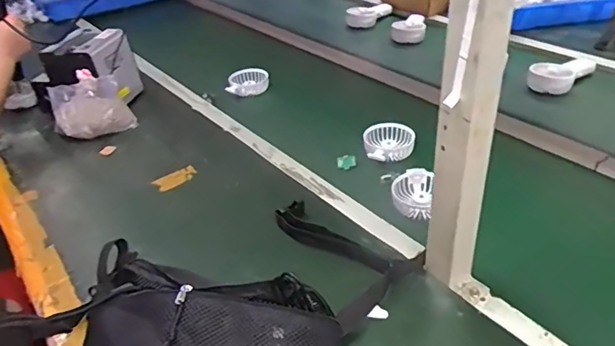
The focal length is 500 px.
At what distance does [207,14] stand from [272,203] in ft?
3.393

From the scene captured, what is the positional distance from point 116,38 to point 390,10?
2.627 feet

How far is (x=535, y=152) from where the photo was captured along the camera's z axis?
33.90 inches

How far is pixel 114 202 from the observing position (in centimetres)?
80.0

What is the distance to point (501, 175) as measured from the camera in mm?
900

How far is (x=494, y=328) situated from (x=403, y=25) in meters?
0.939

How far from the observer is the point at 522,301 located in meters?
0.928

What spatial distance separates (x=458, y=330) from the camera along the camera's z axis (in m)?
0.541

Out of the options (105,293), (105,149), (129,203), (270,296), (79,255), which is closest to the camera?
(270,296)

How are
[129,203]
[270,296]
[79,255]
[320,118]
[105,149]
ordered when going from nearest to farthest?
[270,296] < [79,255] < [129,203] < [105,149] < [320,118]

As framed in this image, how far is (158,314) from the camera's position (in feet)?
1.682

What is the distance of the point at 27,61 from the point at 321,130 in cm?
65.0

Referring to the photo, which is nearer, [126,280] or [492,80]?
[492,80]

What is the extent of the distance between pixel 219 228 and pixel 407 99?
69.6 centimetres

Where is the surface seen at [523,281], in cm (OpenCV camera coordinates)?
(40.0, 20.1, 92.8)

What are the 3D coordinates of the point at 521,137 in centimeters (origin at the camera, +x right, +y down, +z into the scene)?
(36.5, -6.1, 85.6)

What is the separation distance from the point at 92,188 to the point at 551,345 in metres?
0.708

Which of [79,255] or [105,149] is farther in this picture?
[105,149]

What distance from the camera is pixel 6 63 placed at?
1.017 m

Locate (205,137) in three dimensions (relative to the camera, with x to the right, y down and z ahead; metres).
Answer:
(-0.186, -0.065, 0.915)

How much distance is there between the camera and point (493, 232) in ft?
3.083

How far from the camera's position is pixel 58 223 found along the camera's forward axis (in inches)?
30.22

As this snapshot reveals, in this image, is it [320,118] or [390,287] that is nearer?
[390,287]
